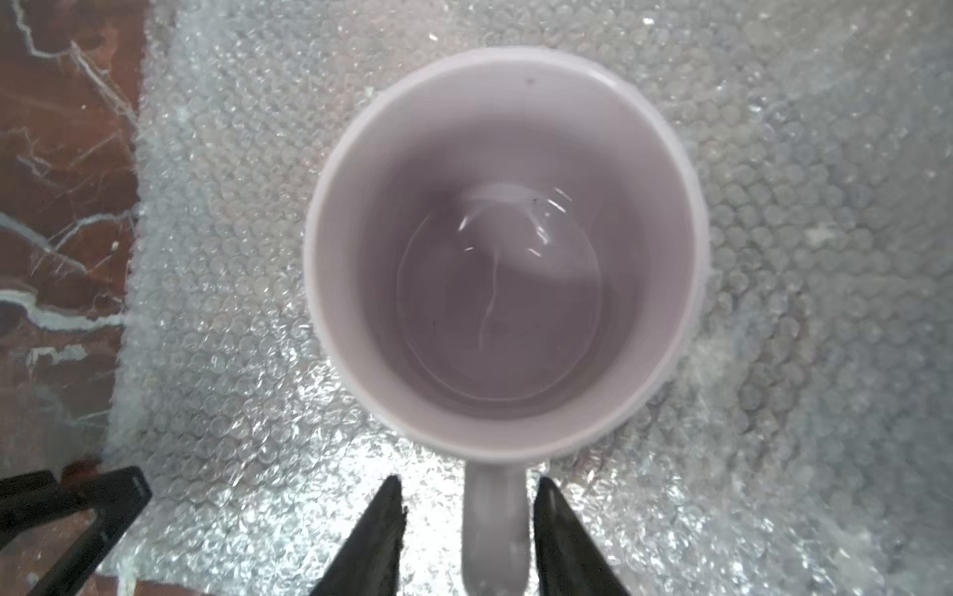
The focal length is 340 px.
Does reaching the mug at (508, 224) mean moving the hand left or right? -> right
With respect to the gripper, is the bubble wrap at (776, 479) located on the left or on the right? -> right
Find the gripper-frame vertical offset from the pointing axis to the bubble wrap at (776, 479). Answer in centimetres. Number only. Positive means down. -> 3.9
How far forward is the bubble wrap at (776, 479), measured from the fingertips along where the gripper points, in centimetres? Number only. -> 3.4
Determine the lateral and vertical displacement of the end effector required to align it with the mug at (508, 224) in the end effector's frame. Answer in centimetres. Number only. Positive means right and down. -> [1.6, -5.2]
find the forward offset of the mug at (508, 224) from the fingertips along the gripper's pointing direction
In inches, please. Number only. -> 3.0
